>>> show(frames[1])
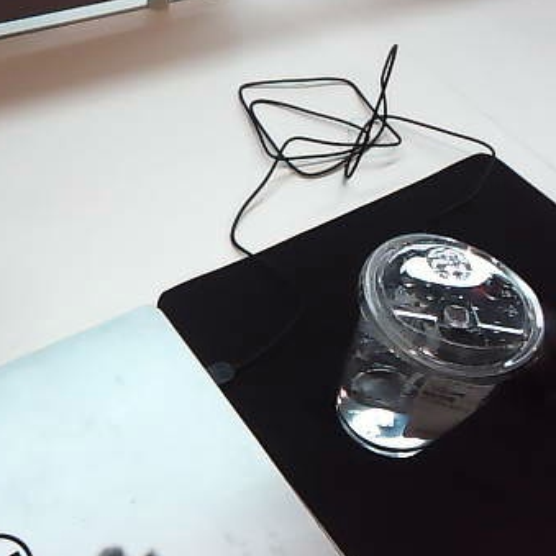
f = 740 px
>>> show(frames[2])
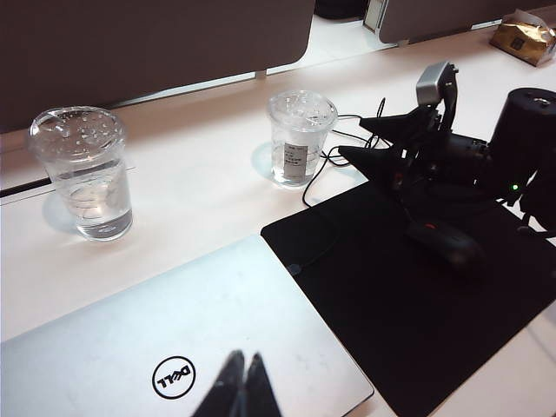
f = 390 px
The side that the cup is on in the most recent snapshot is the left.
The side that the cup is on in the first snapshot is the right.
